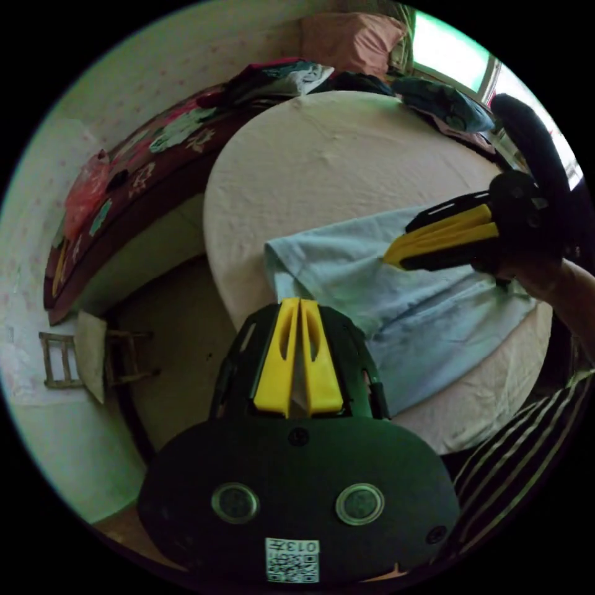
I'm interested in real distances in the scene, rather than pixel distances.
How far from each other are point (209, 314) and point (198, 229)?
0.617 metres

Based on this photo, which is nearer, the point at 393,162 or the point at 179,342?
the point at 393,162

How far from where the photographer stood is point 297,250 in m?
0.207

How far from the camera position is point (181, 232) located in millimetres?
714

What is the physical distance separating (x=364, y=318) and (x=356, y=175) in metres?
0.246

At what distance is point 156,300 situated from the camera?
3.901 feet

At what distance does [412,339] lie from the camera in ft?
0.617

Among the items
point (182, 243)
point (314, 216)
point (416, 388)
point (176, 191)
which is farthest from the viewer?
point (182, 243)

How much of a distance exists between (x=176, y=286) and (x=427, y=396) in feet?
5.168

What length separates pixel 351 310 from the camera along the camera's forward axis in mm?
203

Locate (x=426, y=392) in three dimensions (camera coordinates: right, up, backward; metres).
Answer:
(0.167, -0.119, -0.174)

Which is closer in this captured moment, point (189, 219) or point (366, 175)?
point (366, 175)

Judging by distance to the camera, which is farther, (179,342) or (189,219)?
(179,342)

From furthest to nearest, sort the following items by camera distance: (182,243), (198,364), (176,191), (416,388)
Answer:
(198,364) > (182,243) > (176,191) > (416,388)

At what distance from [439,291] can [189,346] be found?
1413 mm

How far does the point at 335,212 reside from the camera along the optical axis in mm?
233

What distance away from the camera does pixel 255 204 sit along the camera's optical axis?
244 millimetres

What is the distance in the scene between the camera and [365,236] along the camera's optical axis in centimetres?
22.1

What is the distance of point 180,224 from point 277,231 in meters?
0.736

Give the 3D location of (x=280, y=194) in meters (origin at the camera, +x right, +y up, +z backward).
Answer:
(-0.030, 0.170, -0.245)

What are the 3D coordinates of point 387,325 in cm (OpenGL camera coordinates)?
(10.5, -2.8, -19.3)

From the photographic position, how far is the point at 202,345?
1113mm

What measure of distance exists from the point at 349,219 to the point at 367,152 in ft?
0.653
